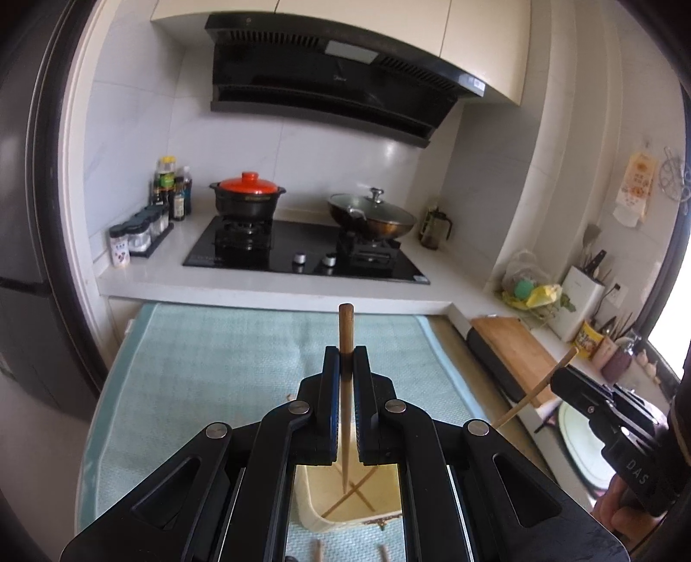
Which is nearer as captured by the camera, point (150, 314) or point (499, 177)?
point (150, 314)

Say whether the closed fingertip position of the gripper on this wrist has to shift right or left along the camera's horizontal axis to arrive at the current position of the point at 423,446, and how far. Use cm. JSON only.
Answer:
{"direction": "right", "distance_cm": 2.1}

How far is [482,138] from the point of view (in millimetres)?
893

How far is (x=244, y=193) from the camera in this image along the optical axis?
0.701 m

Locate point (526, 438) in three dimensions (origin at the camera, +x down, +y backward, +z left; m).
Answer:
(0.347, -0.430, -0.419)

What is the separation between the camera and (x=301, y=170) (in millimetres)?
1031

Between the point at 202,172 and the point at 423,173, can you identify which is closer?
the point at 202,172

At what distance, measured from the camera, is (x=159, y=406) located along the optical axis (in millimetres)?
350

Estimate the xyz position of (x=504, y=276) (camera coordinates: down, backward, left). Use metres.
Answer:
(-0.036, -0.860, -0.597)

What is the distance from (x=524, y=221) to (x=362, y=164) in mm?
706

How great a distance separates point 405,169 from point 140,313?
1.155 meters

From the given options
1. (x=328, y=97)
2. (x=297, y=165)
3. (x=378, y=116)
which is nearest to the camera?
(x=328, y=97)

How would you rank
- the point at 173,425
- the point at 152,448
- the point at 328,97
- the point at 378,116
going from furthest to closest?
the point at 378,116, the point at 328,97, the point at 173,425, the point at 152,448

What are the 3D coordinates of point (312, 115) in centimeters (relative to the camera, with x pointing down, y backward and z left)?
(-63.4, -83.9, 11.4)

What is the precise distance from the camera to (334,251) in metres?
0.896

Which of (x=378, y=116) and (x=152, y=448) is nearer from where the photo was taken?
(x=152, y=448)

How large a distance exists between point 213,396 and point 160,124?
95.8cm

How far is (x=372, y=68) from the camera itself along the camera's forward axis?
68.2cm

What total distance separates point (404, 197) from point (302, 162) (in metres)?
0.495

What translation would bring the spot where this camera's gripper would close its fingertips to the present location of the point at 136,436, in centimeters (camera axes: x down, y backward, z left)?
(20.9, -15.3, 33.6)

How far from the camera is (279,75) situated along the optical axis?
0.673 m

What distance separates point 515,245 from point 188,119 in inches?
53.91

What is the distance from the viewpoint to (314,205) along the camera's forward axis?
3.686ft

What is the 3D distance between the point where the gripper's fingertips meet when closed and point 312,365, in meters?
0.434

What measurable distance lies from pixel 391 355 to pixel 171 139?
1139 millimetres

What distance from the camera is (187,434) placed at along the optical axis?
1.080 ft

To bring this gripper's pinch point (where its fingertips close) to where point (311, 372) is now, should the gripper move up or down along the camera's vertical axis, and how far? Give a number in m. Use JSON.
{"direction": "down", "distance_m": 0.140}
